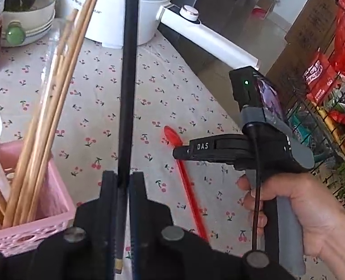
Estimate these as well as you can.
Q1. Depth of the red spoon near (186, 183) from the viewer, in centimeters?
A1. 37.1 centimeters

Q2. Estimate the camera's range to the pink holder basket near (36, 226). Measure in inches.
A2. 6.5 inches

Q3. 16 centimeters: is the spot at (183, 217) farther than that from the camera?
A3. Yes

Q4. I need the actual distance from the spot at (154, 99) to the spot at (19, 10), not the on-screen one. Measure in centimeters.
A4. 27.0 centimeters

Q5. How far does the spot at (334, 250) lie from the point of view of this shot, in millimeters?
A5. 225 millimeters

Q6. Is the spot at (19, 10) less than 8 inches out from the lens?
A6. No

